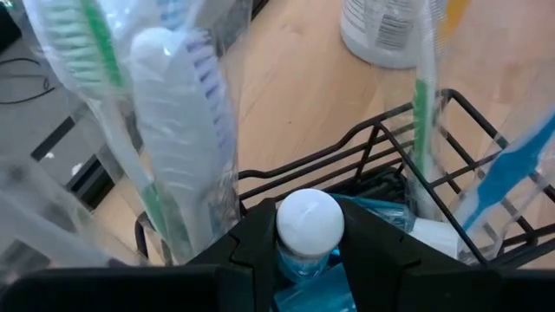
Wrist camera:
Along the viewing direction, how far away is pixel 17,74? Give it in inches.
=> 59.4
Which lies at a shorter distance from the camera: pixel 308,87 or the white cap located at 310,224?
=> white cap located at 310,224
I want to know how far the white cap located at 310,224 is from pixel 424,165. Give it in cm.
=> 7.4
